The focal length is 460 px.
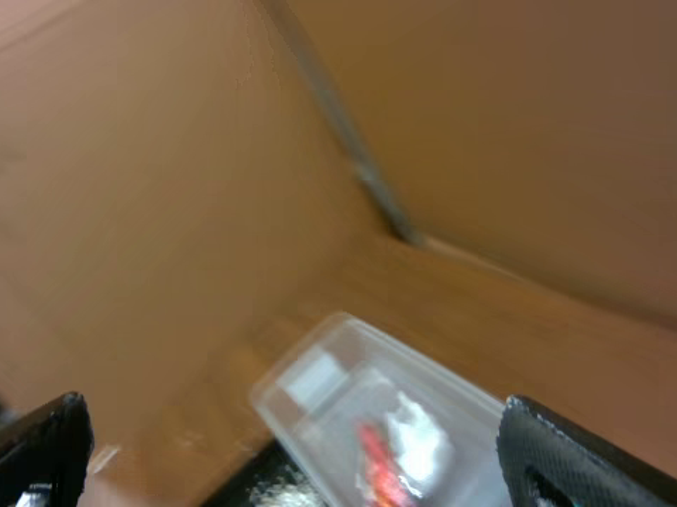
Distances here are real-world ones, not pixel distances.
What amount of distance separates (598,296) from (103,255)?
30.91 inches

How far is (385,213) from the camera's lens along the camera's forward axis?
1.01 metres

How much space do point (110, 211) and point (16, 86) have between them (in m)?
0.25

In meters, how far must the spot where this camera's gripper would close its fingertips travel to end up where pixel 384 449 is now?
0.50

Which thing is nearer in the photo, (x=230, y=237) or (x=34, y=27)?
(x=34, y=27)

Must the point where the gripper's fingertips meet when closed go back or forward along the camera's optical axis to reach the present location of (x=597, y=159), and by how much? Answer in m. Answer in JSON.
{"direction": "forward", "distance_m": 0.378}

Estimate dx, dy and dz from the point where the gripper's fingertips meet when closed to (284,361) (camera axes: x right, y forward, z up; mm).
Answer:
(-94, 759, -168)

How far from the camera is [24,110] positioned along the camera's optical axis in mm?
700

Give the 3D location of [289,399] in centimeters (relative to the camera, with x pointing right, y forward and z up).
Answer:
(-7.0, 64.4, -20.7)

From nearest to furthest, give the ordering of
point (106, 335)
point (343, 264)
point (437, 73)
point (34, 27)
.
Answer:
point (437, 73) → point (34, 27) → point (106, 335) → point (343, 264)

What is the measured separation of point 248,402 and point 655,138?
68.5 centimetres

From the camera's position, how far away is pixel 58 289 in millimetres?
777

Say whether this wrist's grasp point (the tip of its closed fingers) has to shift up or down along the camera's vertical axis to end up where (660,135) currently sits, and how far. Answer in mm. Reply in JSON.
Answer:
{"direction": "up", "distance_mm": 134}

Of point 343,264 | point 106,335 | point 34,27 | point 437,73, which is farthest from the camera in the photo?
point 343,264

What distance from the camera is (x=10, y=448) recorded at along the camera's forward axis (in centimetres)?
6.5

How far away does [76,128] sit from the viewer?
74.2 cm

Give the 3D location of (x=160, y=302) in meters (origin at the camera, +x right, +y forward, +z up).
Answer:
(-0.352, 0.871, -0.096)

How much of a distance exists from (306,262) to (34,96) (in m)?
0.60

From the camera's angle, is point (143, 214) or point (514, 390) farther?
point (143, 214)

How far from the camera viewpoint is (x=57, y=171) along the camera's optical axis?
0.74 meters

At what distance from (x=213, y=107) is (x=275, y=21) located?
7.89 inches

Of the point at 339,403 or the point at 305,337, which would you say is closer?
the point at 339,403

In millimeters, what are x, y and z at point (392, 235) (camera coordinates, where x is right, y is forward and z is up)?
(117, 1031, 39)

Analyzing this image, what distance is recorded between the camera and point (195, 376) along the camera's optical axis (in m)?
0.94

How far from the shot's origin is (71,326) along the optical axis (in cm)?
80.0

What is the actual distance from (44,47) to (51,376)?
1.905ft

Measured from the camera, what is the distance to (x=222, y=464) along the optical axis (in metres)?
0.71
